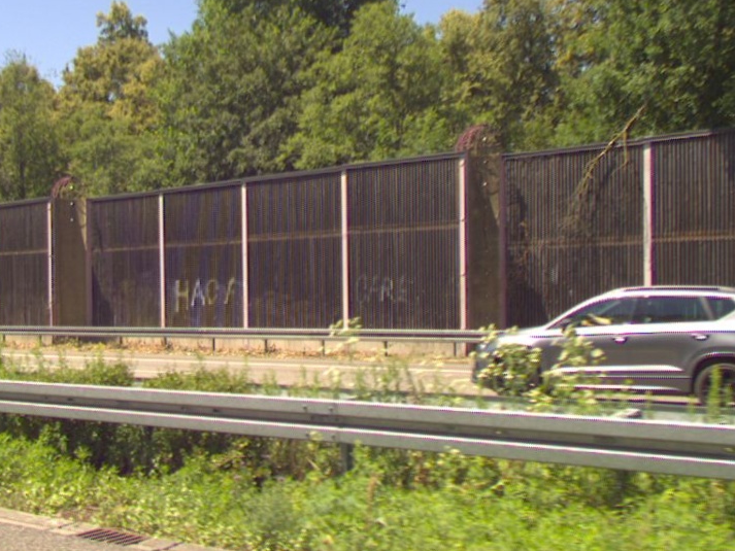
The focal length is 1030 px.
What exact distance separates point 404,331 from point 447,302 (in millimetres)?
1622

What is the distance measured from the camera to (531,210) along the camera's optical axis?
28.9 metres

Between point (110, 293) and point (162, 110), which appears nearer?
point (110, 293)

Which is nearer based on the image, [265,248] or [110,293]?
[265,248]

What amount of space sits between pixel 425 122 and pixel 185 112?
20.9 meters

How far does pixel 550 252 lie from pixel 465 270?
2.29 meters

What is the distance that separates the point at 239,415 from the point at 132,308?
2936 centimetres

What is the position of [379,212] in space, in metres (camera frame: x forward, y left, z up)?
(29.75, -0.26, 1.74)

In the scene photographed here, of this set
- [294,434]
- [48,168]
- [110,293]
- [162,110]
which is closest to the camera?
[294,434]

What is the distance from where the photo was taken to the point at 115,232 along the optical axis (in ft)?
120

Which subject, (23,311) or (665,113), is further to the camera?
(23,311)

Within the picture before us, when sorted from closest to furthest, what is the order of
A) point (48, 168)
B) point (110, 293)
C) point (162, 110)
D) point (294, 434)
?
point (294, 434) → point (110, 293) → point (48, 168) → point (162, 110)

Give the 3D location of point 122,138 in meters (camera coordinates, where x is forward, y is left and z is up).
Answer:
(40.54, 9.85, 5.40)

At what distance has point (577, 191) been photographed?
28.0 metres

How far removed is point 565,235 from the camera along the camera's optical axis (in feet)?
92.9

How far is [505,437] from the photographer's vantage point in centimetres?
681

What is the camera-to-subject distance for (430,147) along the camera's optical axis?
32.8 m

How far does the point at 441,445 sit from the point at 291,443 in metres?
1.51

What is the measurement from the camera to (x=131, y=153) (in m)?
42.2

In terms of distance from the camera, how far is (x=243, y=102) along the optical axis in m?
48.7

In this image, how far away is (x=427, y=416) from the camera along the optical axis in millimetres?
6940

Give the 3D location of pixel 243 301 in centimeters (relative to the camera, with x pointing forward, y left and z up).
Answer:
(3288, 401, -79)

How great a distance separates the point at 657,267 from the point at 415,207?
6266 mm
